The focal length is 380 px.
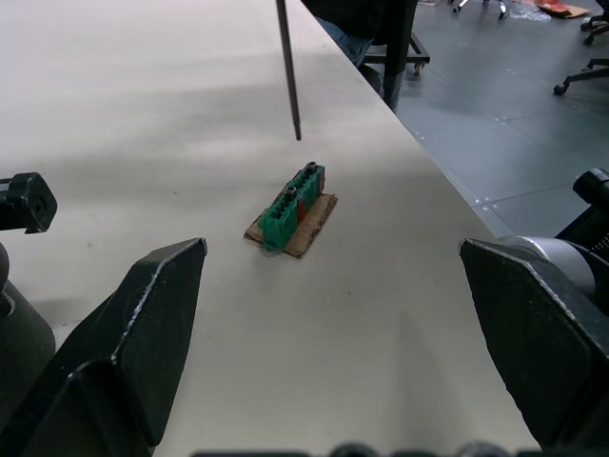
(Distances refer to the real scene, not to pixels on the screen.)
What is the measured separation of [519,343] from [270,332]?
7.8cm

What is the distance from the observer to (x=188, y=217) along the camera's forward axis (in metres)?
0.170

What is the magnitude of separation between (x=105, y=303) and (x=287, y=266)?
0.291 feet

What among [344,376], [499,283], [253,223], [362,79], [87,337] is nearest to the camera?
[87,337]

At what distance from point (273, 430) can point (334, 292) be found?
52 millimetres

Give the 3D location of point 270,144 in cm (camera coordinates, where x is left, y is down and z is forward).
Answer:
(1.8, -4.8, 21.4)

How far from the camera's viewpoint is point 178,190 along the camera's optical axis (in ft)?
0.601

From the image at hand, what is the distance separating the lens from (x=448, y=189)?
0.185m

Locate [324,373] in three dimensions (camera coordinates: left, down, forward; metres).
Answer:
(-0.007, 0.046, 0.118)

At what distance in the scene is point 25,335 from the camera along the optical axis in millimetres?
106

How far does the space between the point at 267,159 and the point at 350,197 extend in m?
0.052

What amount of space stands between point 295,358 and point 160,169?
12.6 centimetres

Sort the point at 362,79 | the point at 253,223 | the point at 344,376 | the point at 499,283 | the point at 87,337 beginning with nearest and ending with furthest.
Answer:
the point at 87,337
the point at 499,283
the point at 344,376
the point at 253,223
the point at 362,79

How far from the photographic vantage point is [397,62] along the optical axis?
0.770 metres

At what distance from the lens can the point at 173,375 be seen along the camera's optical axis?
3.00 inches

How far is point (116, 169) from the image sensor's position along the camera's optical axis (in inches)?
7.64

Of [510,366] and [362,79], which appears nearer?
[510,366]

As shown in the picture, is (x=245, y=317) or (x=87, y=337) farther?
(x=245, y=317)

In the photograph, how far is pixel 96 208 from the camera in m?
0.173

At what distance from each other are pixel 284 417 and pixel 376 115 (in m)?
0.191

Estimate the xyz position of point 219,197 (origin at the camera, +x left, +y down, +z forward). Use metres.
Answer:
(0.040, -0.014, 0.180)

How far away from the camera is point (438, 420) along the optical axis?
0.107 metres

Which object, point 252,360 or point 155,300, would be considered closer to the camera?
point 155,300
